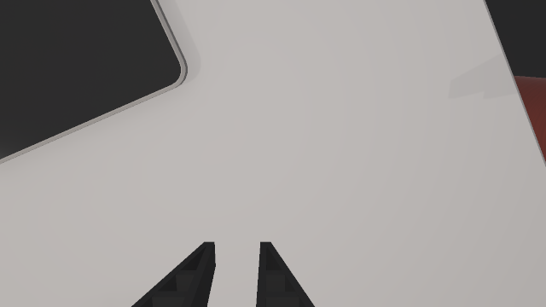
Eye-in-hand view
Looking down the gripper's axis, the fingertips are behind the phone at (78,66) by 90 mm.
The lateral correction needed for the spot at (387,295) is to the right.
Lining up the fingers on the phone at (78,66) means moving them 88 mm to the left and 53 mm up.
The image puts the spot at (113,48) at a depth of 179 mm.
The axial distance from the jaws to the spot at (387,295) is 94 mm.
